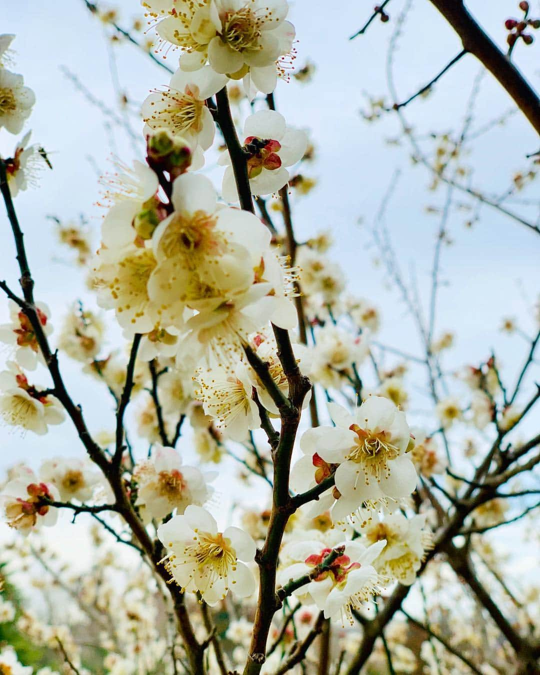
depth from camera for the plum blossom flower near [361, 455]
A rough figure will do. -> Depth: 17 cm.
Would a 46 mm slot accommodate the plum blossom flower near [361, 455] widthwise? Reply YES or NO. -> YES.
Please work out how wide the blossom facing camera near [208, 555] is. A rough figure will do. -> Approximately 2 cm.
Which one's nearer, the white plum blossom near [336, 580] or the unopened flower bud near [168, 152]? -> Going with the unopened flower bud.
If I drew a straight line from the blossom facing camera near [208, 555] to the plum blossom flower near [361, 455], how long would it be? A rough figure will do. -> It's about 5 cm.
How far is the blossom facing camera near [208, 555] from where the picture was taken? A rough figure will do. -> About 18 cm from the camera.
